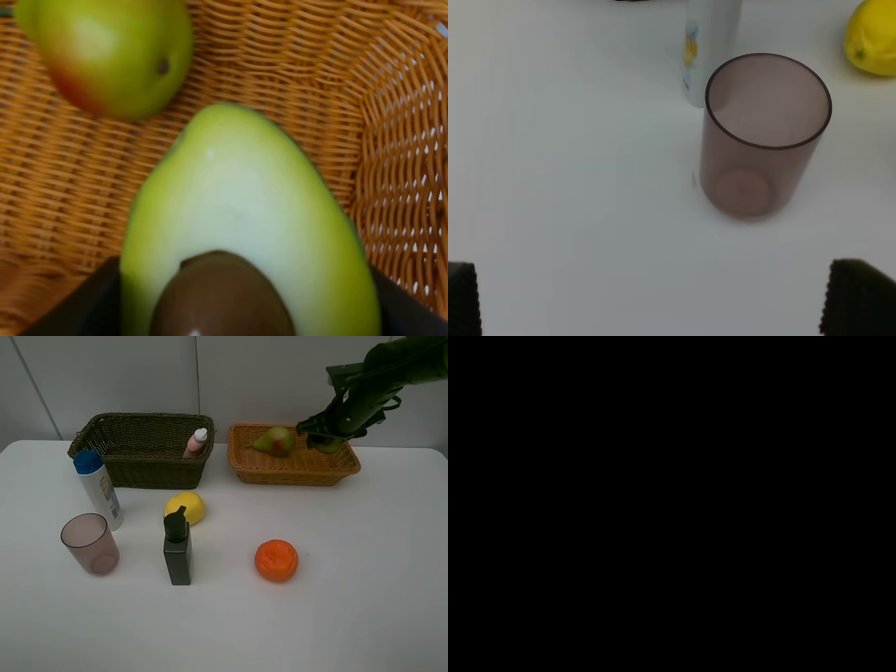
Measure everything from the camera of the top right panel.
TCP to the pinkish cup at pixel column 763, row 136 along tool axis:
212 mm
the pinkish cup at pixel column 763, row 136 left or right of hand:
Right
